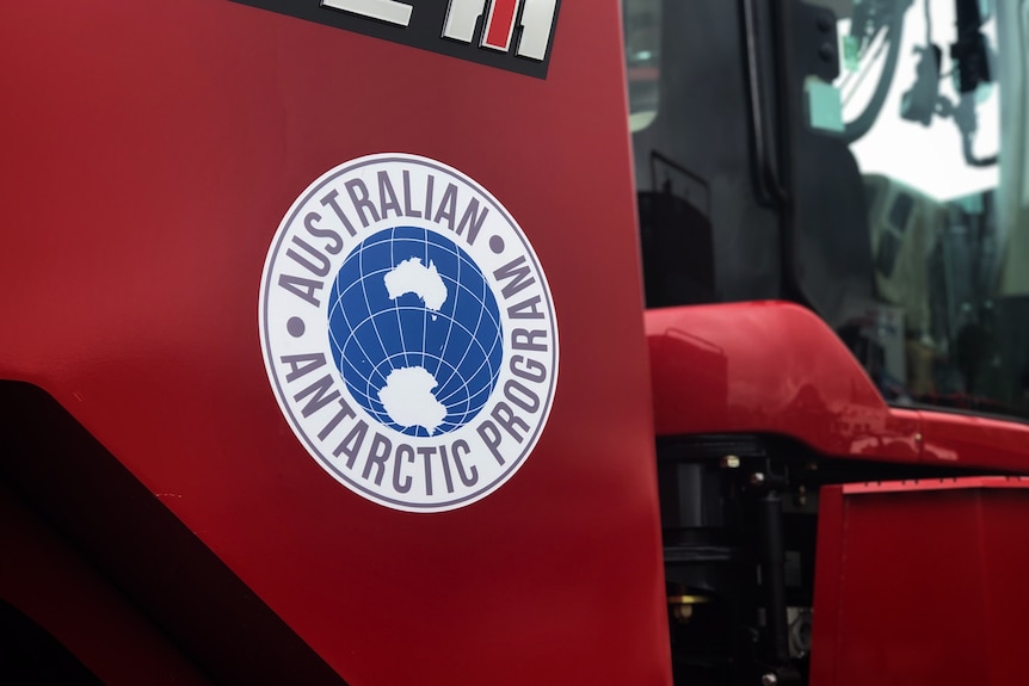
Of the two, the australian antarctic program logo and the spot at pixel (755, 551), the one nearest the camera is the australian antarctic program logo.
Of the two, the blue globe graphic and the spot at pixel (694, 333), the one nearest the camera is the blue globe graphic.
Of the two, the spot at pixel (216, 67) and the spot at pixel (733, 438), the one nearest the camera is the spot at pixel (216, 67).
